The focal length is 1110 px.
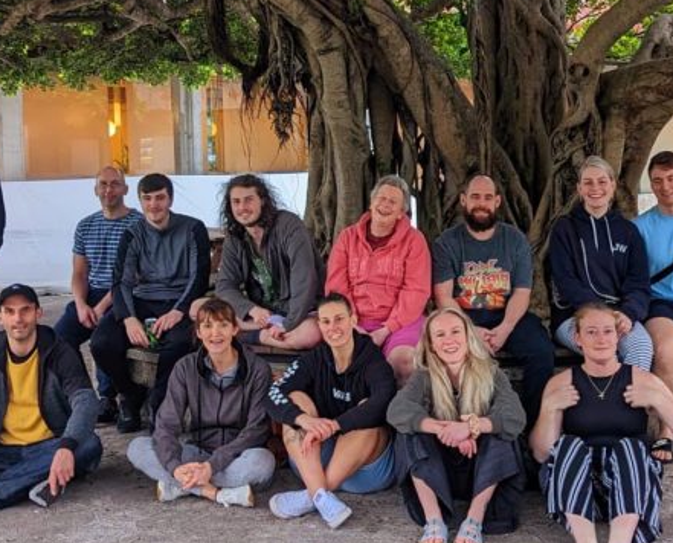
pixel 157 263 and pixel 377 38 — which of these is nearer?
pixel 157 263

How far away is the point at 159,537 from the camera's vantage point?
168 inches

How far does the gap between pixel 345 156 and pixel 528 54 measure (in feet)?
4.93

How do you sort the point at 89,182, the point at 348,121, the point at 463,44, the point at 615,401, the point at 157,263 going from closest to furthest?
the point at 615,401 < the point at 157,263 < the point at 348,121 < the point at 463,44 < the point at 89,182

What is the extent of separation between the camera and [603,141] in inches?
285

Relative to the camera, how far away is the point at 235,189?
18.4ft

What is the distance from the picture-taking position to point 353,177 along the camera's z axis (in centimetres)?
700

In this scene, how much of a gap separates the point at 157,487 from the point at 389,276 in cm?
139

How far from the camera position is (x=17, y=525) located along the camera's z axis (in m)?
4.44

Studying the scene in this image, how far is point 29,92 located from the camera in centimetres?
1645

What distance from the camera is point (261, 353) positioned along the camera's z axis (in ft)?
18.2

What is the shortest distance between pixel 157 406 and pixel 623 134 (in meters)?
3.70

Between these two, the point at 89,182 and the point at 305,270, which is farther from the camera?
the point at 89,182

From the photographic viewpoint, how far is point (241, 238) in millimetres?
5750

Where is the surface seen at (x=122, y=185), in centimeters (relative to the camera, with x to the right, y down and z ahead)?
(-119, -48, 623)

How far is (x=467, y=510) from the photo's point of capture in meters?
4.38

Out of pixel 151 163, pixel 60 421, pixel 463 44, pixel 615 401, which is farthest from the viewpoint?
pixel 151 163

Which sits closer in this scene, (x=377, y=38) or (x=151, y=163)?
(x=377, y=38)

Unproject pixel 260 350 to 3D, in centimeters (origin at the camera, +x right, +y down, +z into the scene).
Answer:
(-38, 38, 555)

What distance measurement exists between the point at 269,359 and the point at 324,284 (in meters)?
0.47

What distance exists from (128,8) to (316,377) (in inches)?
222

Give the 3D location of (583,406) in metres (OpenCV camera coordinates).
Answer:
(0.91, 0.49, 4.10)

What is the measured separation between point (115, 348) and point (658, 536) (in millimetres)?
3016
